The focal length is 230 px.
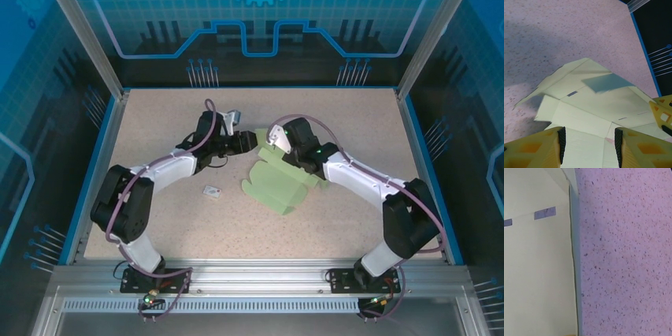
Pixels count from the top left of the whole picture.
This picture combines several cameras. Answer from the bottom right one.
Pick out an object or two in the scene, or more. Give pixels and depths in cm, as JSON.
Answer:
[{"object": "upright card panel", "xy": [520, 277], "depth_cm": 15.4}]

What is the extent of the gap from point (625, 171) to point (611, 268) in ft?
0.468

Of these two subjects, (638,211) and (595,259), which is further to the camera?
(638,211)

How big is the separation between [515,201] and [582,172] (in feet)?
0.507

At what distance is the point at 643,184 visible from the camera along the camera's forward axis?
36.5 centimetres

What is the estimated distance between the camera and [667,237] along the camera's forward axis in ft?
1.281

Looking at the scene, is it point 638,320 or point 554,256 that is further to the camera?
point 638,320

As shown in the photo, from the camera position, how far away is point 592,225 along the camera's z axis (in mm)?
291

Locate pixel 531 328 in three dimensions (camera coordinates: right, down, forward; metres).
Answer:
(-0.036, 0.048, 0.143)

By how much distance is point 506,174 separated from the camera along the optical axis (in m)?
0.157

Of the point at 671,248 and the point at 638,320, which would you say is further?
the point at 671,248

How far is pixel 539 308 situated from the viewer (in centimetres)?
13.8

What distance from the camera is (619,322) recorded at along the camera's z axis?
30.1 cm

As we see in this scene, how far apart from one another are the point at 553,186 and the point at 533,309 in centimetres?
7.5

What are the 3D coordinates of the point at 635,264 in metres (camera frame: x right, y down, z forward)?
(0.066, 0.017, 0.333)

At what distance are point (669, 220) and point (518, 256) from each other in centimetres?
30.8

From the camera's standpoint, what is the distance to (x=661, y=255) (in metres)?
0.375

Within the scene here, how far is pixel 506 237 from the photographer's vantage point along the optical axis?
0.166 meters
